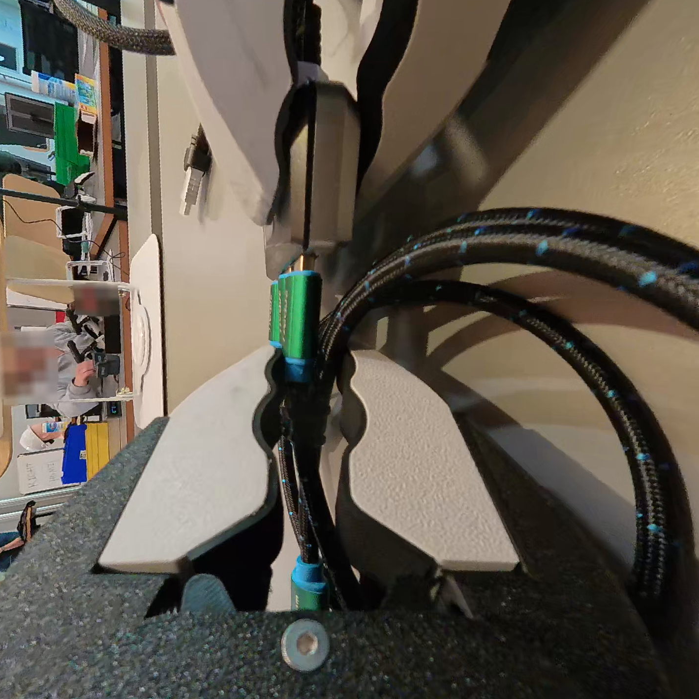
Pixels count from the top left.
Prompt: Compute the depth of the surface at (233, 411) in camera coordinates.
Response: ~9.1 centimeters

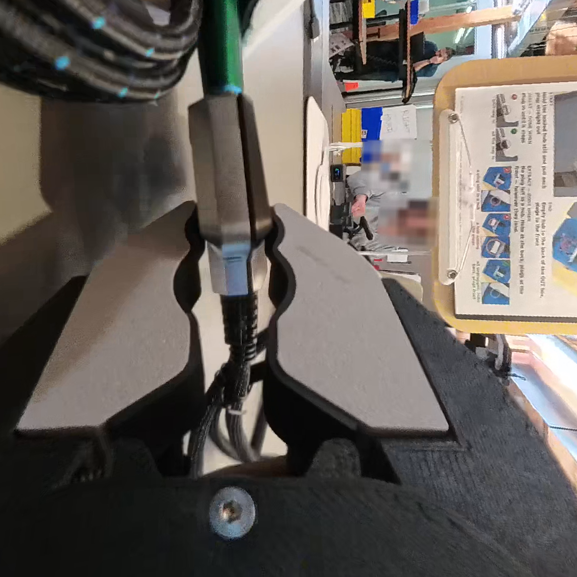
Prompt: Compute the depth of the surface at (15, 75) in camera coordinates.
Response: ~7.5 centimeters

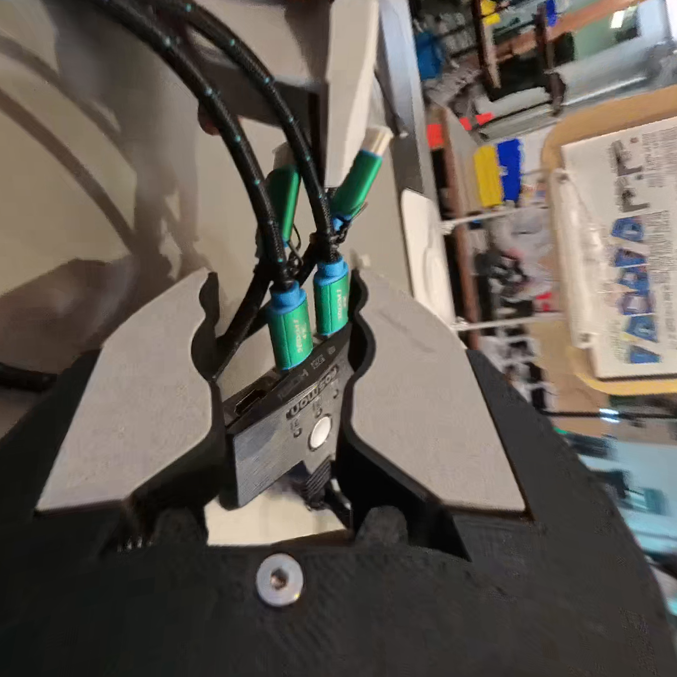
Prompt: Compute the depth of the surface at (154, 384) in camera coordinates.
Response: ~8.0 centimeters

